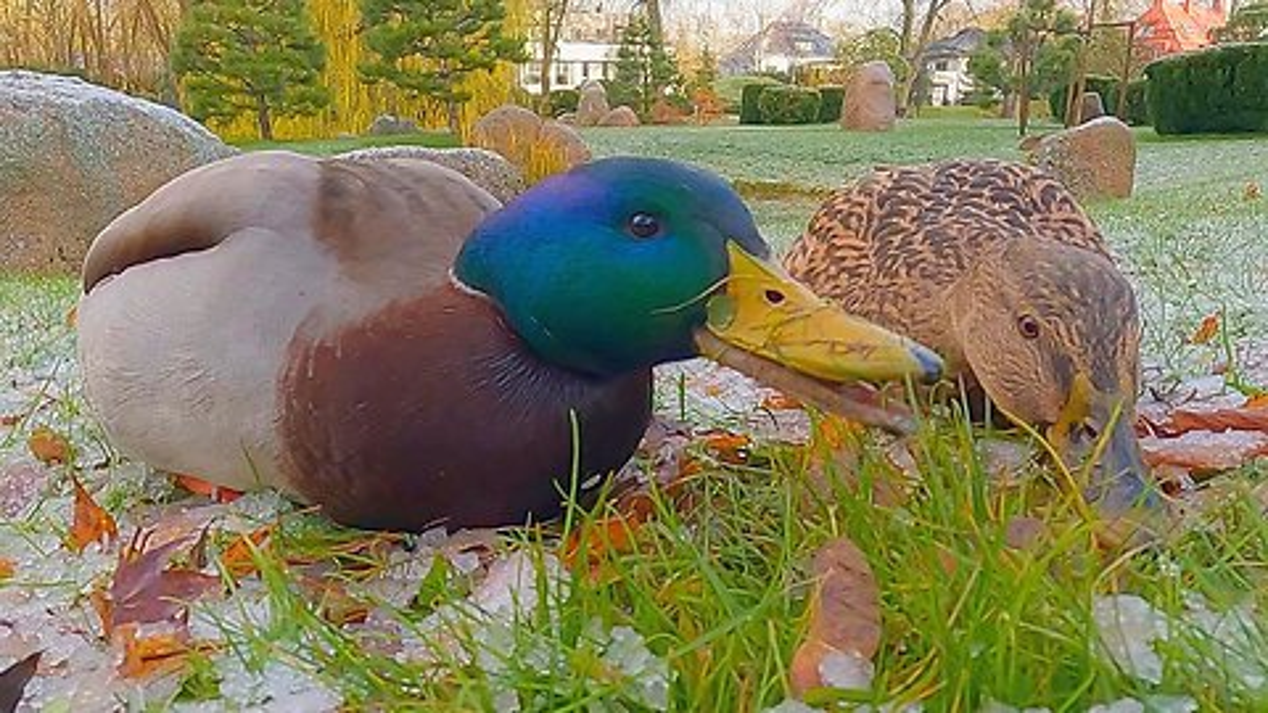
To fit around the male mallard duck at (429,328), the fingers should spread 15.2 cm.
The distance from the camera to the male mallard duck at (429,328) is 91.2 cm.
